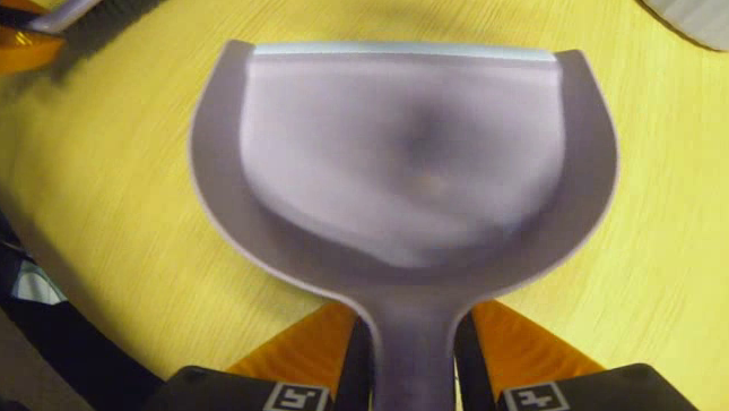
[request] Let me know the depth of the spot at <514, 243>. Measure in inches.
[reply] 5.8 in.
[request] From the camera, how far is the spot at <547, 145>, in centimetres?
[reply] 14.7 cm.
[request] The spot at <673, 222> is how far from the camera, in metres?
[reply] 0.162 m.
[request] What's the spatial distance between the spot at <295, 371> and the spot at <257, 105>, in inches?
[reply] 5.3 in.
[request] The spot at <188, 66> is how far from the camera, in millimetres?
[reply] 202 mm.
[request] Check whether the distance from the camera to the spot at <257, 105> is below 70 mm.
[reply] Nope.
